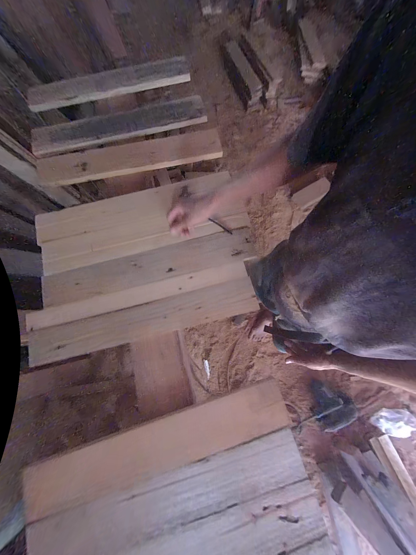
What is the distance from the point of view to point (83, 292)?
52.3 cm

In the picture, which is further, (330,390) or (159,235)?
(330,390)

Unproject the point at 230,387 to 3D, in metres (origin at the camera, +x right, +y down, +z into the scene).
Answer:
(0.142, 0.679, 1.126)

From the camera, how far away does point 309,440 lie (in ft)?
3.405

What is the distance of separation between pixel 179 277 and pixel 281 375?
1.013m

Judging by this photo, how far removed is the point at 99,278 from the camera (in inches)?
21.08

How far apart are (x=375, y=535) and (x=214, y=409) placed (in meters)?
1.150

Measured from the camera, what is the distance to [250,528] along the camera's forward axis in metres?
0.394

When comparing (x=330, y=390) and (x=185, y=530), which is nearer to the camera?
(x=185, y=530)

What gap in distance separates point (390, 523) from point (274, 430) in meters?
1.003

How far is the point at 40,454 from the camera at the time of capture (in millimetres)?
430

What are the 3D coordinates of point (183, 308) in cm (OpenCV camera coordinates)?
(-6.9, 8.9, 51.8)

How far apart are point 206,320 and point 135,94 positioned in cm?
88.1

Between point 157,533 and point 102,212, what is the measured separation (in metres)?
0.812

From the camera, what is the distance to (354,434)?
37.41 inches

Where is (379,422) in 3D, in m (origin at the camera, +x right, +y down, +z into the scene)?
(0.937, 0.793, 0.994)

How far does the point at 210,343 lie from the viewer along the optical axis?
1184 mm

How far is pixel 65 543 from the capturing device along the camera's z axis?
379mm

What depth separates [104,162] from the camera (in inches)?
24.57

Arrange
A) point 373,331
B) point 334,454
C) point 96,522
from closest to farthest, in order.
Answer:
point 373,331
point 96,522
point 334,454

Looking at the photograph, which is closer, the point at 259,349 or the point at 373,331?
the point at 373,331

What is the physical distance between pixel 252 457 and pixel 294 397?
832 mm

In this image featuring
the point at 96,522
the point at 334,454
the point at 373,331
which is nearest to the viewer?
the point at 373,331
